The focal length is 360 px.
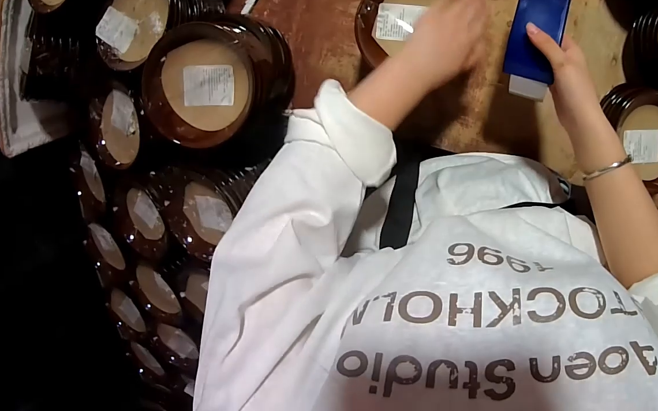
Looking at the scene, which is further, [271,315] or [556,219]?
[556,219]

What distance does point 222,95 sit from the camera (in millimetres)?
410

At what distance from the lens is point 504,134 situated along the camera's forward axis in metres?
0.503

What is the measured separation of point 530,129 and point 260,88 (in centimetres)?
40.9

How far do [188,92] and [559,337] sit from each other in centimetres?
44.7

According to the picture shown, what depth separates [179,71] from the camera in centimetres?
38.8

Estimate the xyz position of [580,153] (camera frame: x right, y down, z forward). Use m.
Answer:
(0.246, -0.047, 0.284)

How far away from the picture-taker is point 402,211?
41.2 centimetres

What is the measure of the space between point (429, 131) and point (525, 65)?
23.4cm

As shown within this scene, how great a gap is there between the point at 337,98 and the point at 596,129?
0.810 ft

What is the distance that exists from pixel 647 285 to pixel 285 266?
1.004 feet

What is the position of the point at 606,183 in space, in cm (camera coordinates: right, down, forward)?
(26.0, -1.4, 26.1)

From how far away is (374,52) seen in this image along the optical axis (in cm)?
40.9

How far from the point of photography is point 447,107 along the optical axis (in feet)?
1.705

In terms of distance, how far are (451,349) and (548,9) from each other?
346mm

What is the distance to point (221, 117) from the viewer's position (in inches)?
16.24

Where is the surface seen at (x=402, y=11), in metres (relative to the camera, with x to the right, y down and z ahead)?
(0.085, -0.248, 0.399)

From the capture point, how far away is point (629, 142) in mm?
361

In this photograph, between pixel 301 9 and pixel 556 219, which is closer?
pixel 556 219

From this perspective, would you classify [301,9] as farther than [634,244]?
Yes

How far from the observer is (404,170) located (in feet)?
1.582

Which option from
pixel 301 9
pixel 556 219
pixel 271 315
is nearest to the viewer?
pixel 271 315

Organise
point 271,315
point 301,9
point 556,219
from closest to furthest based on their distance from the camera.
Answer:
point 271,315 → point 556,219 → point 301,9
